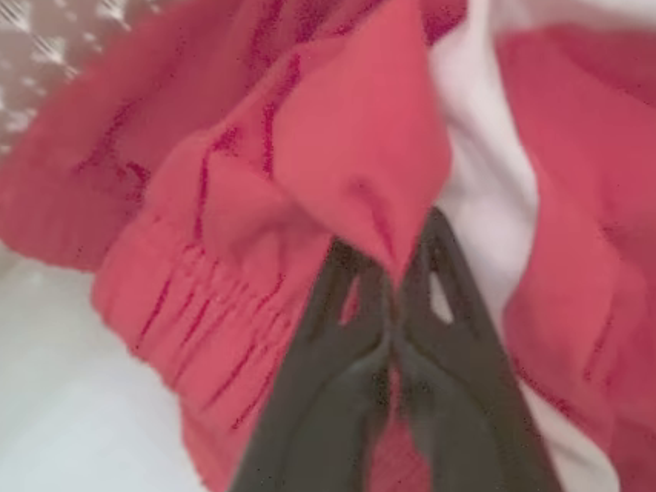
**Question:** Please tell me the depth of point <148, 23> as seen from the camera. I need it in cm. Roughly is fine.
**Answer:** 13 centimetres

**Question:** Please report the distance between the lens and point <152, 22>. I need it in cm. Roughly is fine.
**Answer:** 13 centimetres

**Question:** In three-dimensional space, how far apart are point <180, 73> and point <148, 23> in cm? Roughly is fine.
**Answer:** 1 centimetre

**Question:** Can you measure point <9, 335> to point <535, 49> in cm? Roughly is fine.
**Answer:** 13 centimetres

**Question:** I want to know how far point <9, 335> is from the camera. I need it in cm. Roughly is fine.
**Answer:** 17 centimetres

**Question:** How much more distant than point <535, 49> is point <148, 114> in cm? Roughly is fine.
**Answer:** 2 centimetres

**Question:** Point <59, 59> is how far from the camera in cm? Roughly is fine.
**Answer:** 12 centimetres

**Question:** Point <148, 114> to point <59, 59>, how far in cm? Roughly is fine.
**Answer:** 2 centimetres

